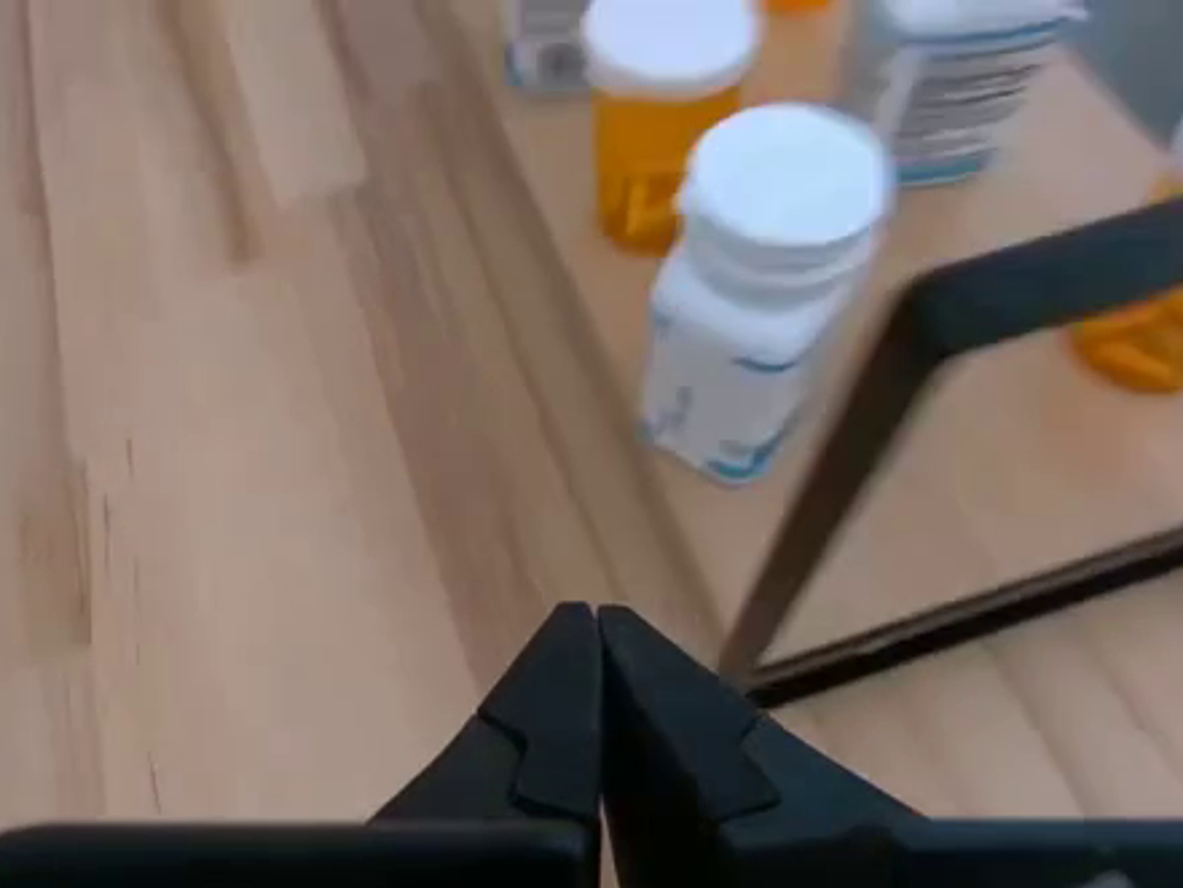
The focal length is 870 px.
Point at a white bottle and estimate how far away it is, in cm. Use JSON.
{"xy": [790, 186], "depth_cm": 17.1}
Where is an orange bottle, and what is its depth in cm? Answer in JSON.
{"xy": [671, 49], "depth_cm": 22.0}
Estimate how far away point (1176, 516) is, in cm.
22.1
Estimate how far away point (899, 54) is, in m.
0.237
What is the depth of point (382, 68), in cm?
39.8
